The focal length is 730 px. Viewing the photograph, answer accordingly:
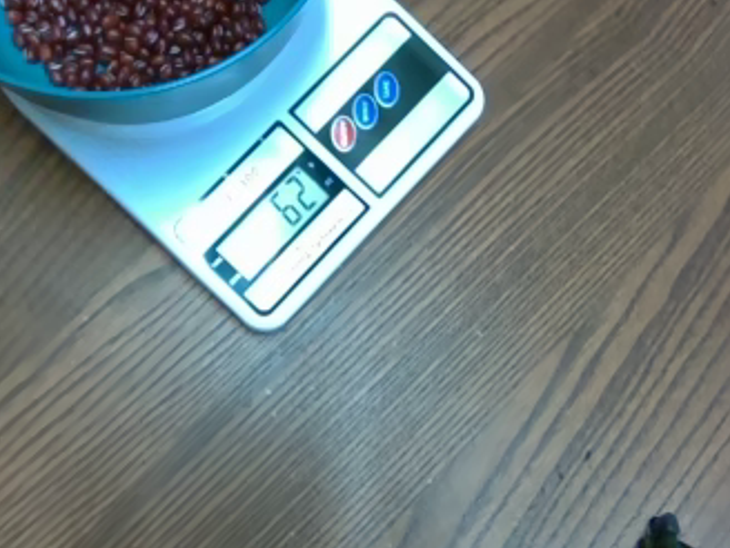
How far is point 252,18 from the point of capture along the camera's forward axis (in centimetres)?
30.0

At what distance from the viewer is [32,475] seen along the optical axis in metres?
0.294

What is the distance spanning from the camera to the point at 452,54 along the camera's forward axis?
1.177 feet

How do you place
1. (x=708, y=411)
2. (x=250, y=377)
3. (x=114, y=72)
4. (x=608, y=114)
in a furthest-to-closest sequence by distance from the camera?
(x=608, y=114) → (x=708, y=411) → (x=250, y=377) → (x=114, y=72)

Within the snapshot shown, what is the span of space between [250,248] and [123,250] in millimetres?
60

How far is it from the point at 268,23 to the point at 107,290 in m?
0.134

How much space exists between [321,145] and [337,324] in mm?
79

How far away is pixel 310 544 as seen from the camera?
0.995 feet

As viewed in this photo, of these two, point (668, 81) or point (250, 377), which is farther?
point (668, 81)

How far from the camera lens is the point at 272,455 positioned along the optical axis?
309 millimetres

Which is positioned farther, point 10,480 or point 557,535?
point 557,535

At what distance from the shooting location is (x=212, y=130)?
31.2 cm

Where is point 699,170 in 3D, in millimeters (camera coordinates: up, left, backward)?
(48, -157, -363)

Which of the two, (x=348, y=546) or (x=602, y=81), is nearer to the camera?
(x=348, y=546)

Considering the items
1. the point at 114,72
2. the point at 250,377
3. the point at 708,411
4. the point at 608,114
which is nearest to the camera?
the point at 114,72

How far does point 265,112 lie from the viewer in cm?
31.7

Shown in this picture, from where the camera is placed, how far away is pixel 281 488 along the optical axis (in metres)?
0.307

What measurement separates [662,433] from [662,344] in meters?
0.040

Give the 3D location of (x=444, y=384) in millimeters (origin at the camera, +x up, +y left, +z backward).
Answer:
(-49, -34, -325)

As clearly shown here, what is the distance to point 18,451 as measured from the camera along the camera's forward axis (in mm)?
295

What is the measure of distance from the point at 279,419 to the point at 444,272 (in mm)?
100

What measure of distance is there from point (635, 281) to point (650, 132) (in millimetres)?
74

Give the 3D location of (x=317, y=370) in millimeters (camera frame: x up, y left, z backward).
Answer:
(-43, 22, -319)
